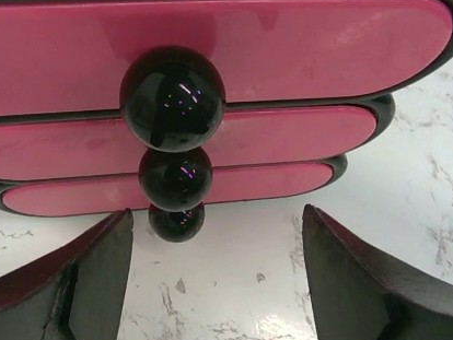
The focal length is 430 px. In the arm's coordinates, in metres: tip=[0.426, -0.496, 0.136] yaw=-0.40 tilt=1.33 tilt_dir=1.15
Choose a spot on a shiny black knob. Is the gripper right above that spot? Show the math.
Shiny black knob: pixel (171, 97)
Where the gripper would land: (206, 283)
Error right in the image ≈ -0.015 m
Error up in the image ≈ 0.020 m
Image right, in the arm's axes = (cos(yaw), sin(yaw)) = (cos(-0.40), sin(-0.40)) = (0.921, -0.389)
Image up, in the arm's axes = (-sin(yaw), cos(yaw)) = (0.389, 0.921)
Move = error right × image right + error up × image up = -0.015 × (0.921, -0.389) + 0.020 × (0.389, 0.921) = (-0.006, 0.024) m
New position = tip + move = (0.426, -0.496) + (-0.006, 0.024) = (0.420, -0.472) m
Distance to move = √((-0.006)² + 0.024²) = 0.025 m
Lined up (within 0.02 m)? 0.025 ≥ 0.02, so no
